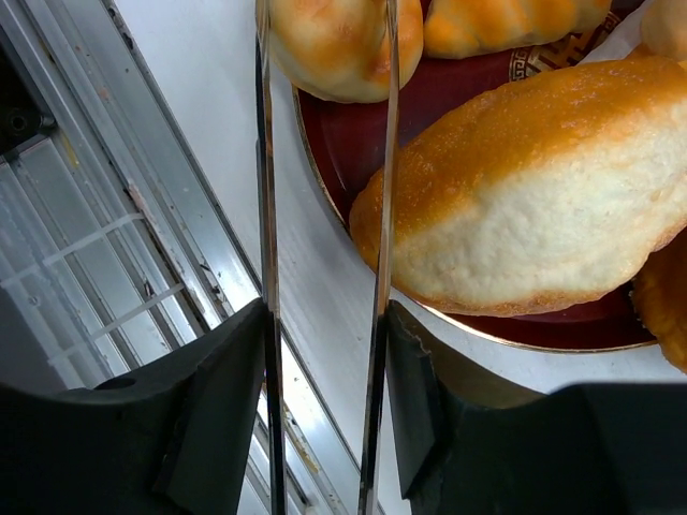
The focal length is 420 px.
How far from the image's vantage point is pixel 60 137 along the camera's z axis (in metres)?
0.244

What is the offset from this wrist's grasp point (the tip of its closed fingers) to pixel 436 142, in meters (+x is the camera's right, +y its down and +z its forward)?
(0.042, -0.064, 0.013)

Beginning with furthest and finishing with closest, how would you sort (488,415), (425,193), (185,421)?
1. (425,193)
2. (185,421)
3. (488,415)

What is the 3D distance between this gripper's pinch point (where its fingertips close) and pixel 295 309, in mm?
104

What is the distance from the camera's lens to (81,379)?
25.9 cm

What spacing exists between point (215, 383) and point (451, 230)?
10.3 cm

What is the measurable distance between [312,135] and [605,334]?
0.632ft

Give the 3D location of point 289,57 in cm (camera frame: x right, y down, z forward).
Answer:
(-2.3, -8.8, 17.9)

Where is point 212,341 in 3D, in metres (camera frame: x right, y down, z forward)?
(-0.033, 0.019, 0.104)

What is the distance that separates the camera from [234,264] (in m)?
0.253

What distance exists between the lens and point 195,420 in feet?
0.257

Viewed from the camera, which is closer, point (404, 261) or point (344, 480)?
point (404, 261)

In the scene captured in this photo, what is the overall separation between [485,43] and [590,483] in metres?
0.222

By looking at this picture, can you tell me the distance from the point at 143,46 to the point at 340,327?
0.642 feet

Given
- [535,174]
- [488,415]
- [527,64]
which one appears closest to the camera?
[488,415]

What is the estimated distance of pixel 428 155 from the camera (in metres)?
0.162

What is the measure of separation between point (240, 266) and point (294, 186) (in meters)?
0.058

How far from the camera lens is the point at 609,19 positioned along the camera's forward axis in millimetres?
217

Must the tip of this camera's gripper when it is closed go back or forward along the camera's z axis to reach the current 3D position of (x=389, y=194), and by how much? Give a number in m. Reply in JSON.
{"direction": "forward", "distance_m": 0.021}

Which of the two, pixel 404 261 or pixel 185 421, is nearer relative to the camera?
pixel 185 421

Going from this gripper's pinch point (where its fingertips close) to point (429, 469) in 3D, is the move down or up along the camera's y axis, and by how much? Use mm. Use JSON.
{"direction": "down", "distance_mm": 20}

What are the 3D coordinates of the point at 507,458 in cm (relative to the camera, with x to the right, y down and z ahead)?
(1.9, 2.2, 4.7)

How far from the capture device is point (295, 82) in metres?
0.192

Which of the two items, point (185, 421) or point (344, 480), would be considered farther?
point (344, 480)

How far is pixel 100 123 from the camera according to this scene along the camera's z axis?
24.5cm

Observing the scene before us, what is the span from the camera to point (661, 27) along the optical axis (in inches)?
6.59

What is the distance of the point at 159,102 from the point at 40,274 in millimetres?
127
